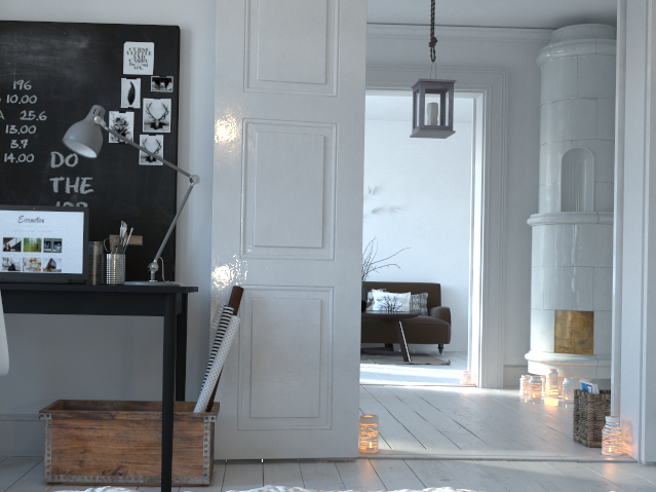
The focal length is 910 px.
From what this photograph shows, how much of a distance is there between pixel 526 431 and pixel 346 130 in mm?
2045

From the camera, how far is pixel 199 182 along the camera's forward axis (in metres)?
4.06

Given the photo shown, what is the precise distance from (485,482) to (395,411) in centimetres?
203

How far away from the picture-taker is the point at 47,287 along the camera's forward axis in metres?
3.22

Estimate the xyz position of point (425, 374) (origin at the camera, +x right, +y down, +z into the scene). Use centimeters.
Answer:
(87, 115, 815)

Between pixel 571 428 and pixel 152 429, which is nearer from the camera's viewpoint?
pixel 152 429

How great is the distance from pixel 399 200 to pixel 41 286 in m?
8.25

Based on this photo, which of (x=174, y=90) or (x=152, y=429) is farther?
(x=174, y=90)

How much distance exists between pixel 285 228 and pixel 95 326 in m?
0.95

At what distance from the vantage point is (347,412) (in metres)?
3.98

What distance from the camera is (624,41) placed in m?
4.52

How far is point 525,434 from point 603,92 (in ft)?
9.82

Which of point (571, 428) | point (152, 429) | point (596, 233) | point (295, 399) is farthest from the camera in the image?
point (596, 233)

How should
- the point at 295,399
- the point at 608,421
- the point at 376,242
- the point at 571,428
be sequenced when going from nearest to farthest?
the point at 295,399 → the point at 608,421 → the point at 571,428 → the point at 376,242

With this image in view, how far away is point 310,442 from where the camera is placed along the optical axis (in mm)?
3939

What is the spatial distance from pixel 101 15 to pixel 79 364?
155 cm

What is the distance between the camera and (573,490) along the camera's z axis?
3.54 metres

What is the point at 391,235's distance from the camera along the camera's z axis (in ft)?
36.7

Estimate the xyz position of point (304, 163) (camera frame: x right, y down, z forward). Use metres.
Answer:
(-0.10, -0.36, 3.98)

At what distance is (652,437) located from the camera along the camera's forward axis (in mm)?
4078

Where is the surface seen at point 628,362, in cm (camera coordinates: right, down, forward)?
(140, 54, 430)

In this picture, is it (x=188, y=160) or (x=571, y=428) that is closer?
(x=188, y=160)

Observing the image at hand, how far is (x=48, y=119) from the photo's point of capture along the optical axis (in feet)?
13.0
